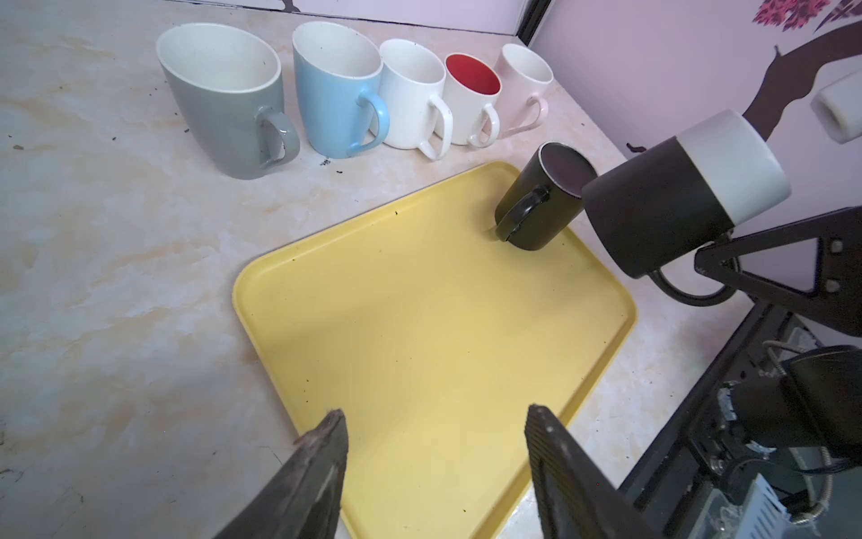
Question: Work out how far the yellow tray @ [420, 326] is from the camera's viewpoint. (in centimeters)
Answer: 28.7 cm

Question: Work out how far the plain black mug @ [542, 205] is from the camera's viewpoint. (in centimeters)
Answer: 31.2 cm

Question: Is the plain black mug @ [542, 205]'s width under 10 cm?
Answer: yep

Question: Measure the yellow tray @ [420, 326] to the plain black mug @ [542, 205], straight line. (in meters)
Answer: 0.169 m

